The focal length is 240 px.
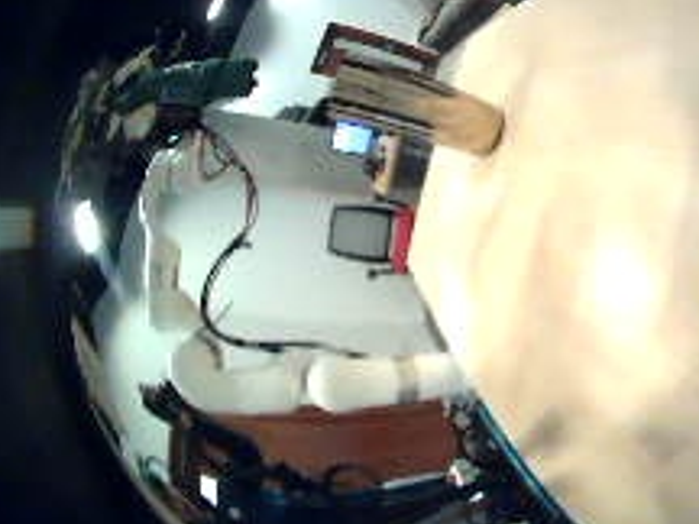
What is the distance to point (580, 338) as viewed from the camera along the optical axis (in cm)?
15.9

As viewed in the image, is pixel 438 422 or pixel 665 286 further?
pixel 438 422

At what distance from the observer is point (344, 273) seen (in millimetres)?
2277

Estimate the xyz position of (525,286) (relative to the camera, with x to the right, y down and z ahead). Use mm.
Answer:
(208, 37, 246)

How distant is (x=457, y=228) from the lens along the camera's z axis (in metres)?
0.453

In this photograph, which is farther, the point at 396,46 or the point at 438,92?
the point at 396,46

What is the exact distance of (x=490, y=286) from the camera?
0.329 meters

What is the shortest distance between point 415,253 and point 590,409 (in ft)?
2.047

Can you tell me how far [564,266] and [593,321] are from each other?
6.8cm

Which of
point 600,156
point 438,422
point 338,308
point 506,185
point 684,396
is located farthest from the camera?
point 338,308

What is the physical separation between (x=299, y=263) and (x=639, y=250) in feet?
7.480

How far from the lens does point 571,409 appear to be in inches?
6.49

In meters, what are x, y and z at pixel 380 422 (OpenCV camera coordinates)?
(0.084, 0.983, 1.447)

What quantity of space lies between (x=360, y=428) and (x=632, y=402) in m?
1.719

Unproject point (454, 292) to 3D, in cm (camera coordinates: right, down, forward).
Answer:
(19.8, 6.5, 45.4)

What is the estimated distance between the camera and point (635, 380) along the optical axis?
3.72 inches

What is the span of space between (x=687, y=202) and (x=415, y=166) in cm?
237.3

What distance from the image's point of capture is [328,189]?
252.3 centimetres

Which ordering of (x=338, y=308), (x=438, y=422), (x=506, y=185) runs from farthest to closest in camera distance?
1. (x=338, y=308)
2. (x=438, y=422)
3. (x=506, y=185)

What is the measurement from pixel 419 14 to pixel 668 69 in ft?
13.687

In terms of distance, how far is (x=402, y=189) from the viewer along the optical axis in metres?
2.350

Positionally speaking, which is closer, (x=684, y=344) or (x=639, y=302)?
(x=684, y=344)

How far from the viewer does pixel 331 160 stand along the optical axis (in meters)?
2.535
